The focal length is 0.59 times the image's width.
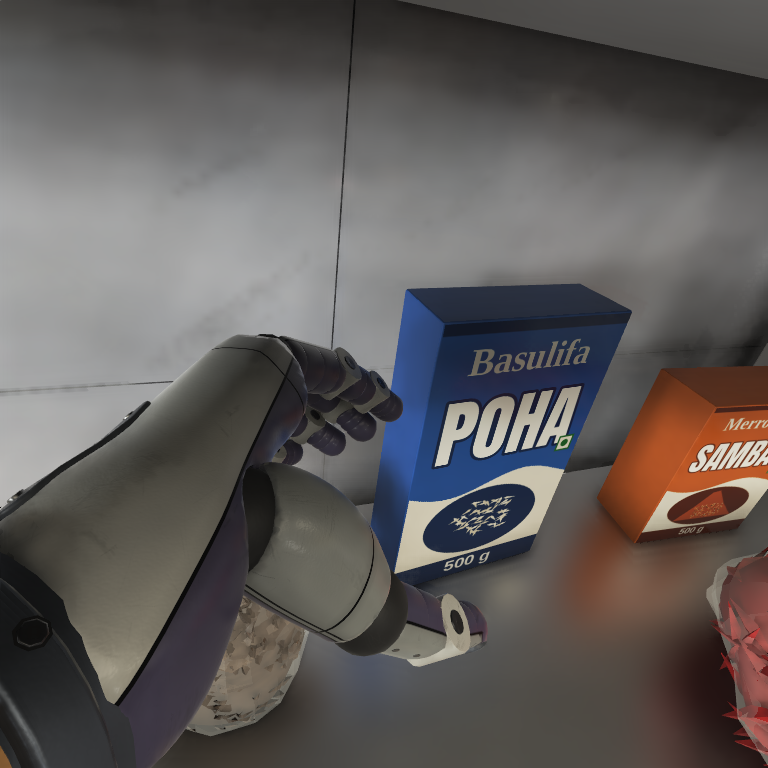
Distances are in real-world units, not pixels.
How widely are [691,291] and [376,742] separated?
47.7cm

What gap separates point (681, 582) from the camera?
41.0 cm

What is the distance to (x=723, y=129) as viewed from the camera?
14.72 inches

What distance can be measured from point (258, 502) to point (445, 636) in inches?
3.01

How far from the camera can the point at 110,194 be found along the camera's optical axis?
0.269 metres

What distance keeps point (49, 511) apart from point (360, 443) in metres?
0.368

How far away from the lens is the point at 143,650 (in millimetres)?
64

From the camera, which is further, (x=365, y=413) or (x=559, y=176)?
(x=559, y=176)

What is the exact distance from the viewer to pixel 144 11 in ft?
0.763

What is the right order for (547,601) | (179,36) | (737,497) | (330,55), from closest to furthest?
(179,36)
(330,55)
(547,601)
(737,497)

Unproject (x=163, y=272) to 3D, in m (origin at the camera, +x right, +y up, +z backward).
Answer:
(-0.144, 0.073, -0.301)

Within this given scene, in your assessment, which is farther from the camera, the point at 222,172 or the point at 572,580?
the point at 572,580

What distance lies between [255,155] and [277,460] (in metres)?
0.193

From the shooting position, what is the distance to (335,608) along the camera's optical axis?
0.102 m

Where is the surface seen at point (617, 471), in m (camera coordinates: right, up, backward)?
(0.231, -0.087, -0.458)

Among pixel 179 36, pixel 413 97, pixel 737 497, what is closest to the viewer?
pixel 179 36

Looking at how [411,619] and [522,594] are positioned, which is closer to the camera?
[411,619]

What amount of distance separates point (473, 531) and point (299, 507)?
0.297m

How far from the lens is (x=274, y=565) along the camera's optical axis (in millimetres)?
93

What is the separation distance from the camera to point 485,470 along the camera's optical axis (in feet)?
1.076

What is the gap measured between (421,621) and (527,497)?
26.5 cm

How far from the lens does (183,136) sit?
0.265 meters

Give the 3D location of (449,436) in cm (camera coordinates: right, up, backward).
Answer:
(4.2, -3.3, -29.4)
